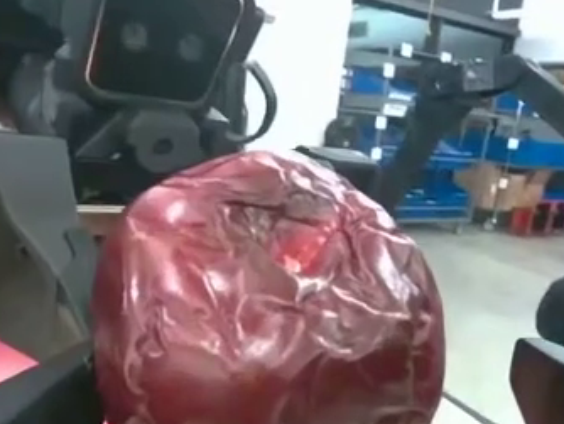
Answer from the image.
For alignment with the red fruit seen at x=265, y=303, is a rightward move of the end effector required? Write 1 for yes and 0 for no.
0
